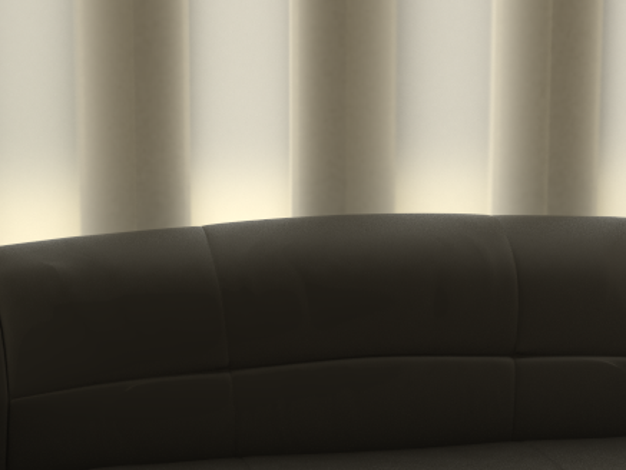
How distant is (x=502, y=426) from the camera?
3.07 m

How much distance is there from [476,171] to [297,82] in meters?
0.54

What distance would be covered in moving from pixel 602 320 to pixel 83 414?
123cm

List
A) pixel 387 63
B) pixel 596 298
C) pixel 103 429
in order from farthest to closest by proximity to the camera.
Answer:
pixel 387 63 > pixel 596 298 > pixel 103 429

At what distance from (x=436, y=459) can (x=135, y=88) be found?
3.79 ft

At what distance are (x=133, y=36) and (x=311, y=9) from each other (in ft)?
1.51

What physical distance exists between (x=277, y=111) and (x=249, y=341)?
2.17 feet

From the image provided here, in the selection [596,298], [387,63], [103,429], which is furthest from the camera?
[387,63]

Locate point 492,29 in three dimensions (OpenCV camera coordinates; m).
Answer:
(0.46, -0.54, 3.35)

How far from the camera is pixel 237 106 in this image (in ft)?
10.6

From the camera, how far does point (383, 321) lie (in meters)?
2.99

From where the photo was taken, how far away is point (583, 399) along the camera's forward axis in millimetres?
3106

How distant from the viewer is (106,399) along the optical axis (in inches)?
112

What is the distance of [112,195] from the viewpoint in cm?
321

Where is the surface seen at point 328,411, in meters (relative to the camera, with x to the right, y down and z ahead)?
(0.03, 0.40, 2.97)

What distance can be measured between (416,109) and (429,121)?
5 cm

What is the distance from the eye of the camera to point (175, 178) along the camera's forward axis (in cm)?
324

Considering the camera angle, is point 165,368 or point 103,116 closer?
point 165,368

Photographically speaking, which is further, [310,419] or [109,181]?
[109,181]

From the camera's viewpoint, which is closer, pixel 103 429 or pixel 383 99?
pixel 103 429

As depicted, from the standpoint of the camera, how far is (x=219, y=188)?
327 cm

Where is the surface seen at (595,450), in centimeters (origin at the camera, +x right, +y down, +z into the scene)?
(62, 47, 294)

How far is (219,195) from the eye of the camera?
10.8 ft
